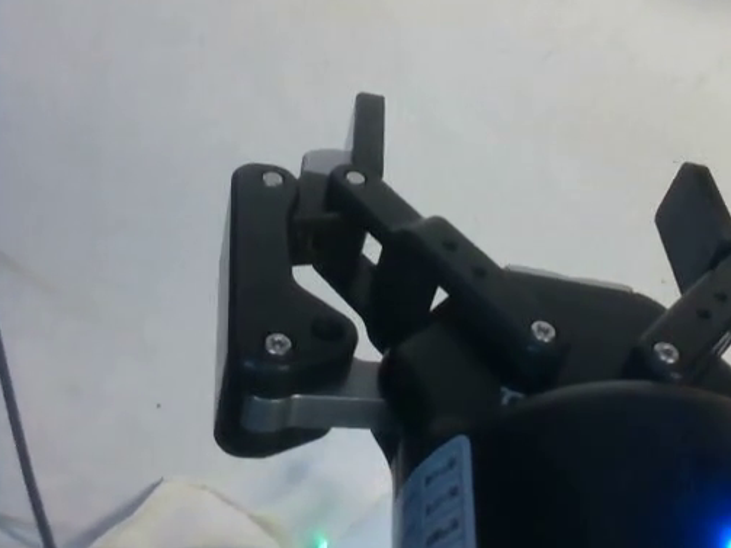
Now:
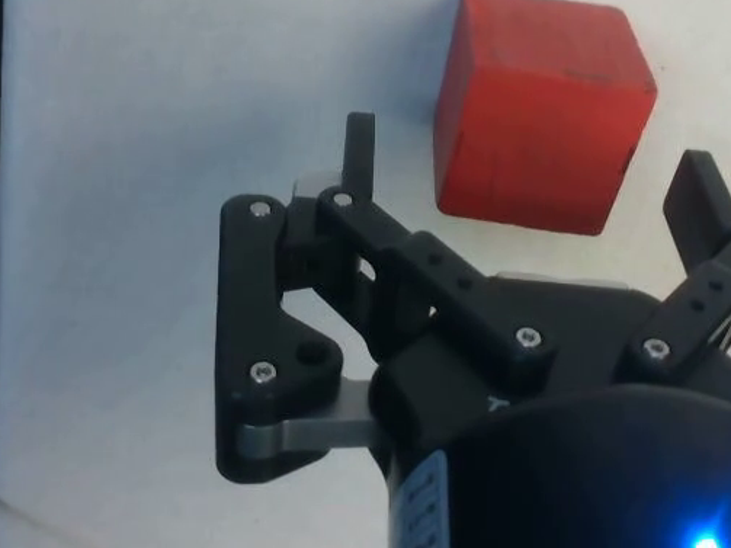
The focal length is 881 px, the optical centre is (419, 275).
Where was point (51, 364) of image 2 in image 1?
[18, 122]
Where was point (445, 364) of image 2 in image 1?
moved
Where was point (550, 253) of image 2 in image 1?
[356, 1]
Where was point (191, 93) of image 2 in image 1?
out of view
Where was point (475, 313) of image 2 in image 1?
moved
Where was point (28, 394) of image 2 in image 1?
[3, 151]
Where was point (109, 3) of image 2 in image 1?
out of view
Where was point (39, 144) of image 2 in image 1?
out of view
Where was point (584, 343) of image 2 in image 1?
moved
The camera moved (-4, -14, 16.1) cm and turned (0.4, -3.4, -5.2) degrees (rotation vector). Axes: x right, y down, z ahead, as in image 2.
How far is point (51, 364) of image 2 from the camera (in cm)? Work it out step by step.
Match in image 1: (18, 122)
Lens distortion: small
With the camera's turn undone = (18, 122) rotated by (-0.4, 3.4, 5.2) degrees = (95, 99)
Shift in y = 99 - 364 = -265 px
Pixels from centre = 99 - 275 = -176 px
Depth = (focal length × move down - pixels from centre × move ahead) / shift = (881 × (-14) - (-176) × 16.1) / (-265) = (-12334 - (-2833.6)) / (-265) = -9500.4 / (-265) = 35.9 cm
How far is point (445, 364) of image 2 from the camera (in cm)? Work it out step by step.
Match in image 1: it moved, so can't triangulate
Depth ≈ 14.3 cm
